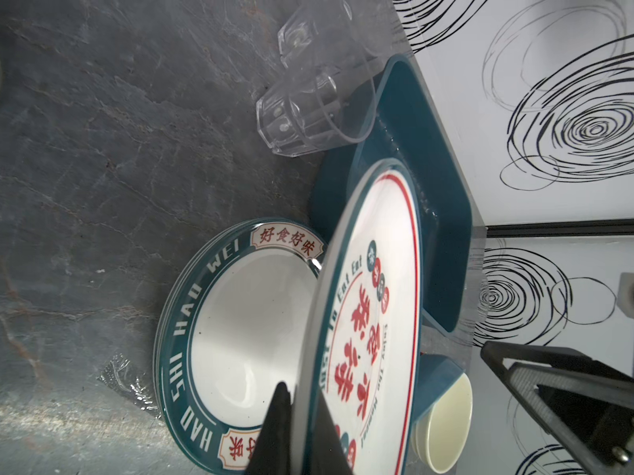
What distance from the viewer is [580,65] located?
0.518 meters

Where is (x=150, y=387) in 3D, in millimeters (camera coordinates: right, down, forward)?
(-126, 106, 190)

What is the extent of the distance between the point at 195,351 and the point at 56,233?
11.7 centimetres

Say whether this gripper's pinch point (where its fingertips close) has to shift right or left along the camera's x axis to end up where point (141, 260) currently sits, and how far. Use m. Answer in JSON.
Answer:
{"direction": "left", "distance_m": 0.123}

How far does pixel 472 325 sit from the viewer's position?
2.502 feet

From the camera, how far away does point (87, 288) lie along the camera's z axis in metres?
0.163

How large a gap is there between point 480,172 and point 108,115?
2.782 ft

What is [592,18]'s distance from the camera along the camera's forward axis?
1.530 ft

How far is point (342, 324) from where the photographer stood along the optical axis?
0.124 meters

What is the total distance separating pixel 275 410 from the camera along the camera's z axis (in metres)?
0.075

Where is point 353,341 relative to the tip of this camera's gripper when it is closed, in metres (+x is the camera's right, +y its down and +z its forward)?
(0.026, -0.001, 0.047)

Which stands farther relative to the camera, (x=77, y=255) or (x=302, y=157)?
(x=302, y=157)

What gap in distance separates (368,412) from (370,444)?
0.023 metres

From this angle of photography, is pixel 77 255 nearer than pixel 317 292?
No

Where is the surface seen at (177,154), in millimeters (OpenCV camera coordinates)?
(-114, -63, 208)

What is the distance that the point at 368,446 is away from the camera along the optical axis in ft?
0.568

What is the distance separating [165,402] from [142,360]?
0.041m

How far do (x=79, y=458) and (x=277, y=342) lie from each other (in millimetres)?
159

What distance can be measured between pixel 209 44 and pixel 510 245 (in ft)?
3.262

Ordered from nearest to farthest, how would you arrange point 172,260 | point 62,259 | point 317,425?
point 317,425 → point 62,259 → point 172,260

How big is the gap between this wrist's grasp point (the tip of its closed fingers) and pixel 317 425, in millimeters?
25

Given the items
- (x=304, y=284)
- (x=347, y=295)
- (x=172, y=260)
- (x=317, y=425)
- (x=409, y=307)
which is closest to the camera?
(x=317, y=425)

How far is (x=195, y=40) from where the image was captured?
8.73 inches

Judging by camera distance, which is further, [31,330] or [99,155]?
[99,155]

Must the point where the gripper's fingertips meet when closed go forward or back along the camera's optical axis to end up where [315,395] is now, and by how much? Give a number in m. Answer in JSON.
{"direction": "back", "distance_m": 0.023}

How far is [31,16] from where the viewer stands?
0.149 m

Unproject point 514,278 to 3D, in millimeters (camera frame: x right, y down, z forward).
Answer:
(591, 118, 846)
